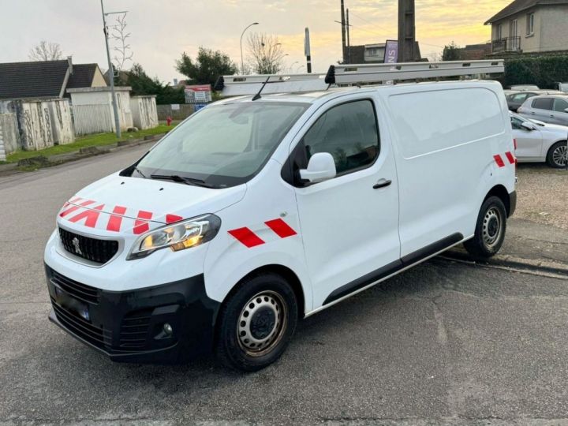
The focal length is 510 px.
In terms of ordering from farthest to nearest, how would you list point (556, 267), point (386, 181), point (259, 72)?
point (259, 72), point (556, 267), point (386, 181)

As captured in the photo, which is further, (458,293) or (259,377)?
(458,293)

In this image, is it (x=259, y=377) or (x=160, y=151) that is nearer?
(x=259, y=377)

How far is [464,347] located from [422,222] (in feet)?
4.04

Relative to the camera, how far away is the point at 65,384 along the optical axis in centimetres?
354

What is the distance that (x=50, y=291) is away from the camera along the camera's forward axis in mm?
3723

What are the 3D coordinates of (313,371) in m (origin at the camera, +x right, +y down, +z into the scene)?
(0.21, 1.11, 3.58)

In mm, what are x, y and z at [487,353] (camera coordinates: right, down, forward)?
(1488, 1028, 3752)

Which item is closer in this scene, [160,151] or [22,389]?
[22,389]

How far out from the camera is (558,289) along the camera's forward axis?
4941mm

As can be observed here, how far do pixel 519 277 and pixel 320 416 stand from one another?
3.20m

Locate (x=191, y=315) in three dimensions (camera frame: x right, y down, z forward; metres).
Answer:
(-0.56, 0.62, 3.09)

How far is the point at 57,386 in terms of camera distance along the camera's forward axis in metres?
3.52

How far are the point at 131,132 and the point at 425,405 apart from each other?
34.2 meters

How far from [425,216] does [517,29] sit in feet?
162

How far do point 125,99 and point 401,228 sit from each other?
34.3 meters

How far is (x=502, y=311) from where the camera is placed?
448cm

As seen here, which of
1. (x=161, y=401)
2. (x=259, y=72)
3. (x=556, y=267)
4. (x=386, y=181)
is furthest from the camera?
(x=259, y=72)

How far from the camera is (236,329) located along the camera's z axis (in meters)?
3.33

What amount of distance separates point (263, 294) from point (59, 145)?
2515cm

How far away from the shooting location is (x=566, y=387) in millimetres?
3283

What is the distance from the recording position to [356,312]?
4570 mm

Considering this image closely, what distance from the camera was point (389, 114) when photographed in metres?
4.38
